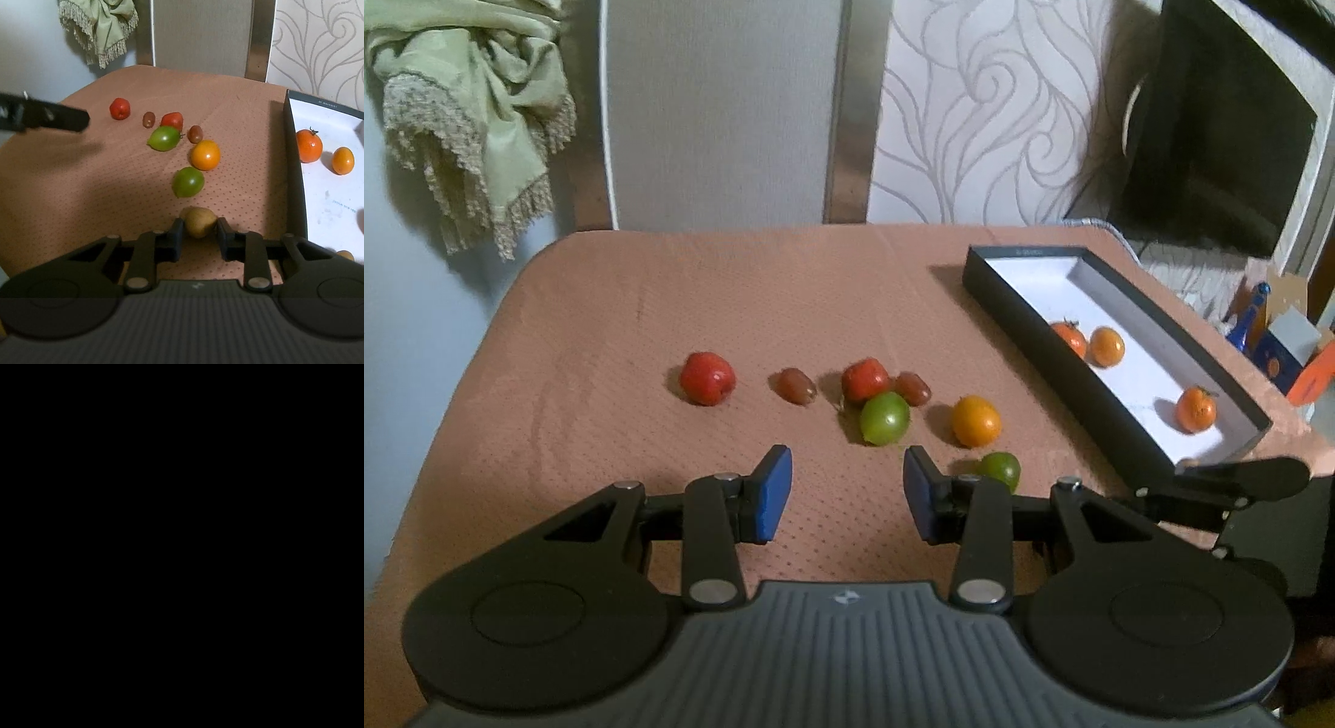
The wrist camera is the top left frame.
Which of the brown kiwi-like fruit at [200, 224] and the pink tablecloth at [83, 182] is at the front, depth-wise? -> the brown kiwi-like fruit
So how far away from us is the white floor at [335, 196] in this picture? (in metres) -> 0.182 metres
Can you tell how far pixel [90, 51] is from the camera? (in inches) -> 18.3 inches
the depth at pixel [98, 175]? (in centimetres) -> 21.9 centimetres
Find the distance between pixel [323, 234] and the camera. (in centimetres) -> 15.4 centimetres
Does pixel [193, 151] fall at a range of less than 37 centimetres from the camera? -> yes
